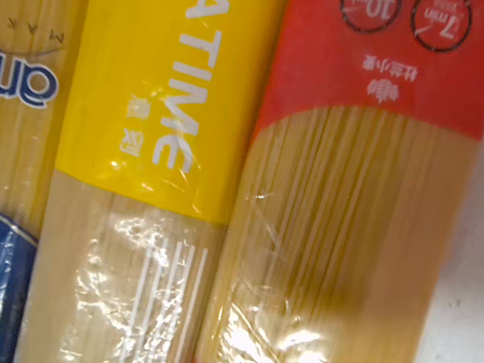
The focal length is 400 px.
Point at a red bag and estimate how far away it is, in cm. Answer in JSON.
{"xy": [382, 116], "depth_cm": 15.0}
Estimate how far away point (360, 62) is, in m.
0.152
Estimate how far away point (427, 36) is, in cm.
14.6
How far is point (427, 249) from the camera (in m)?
0.152
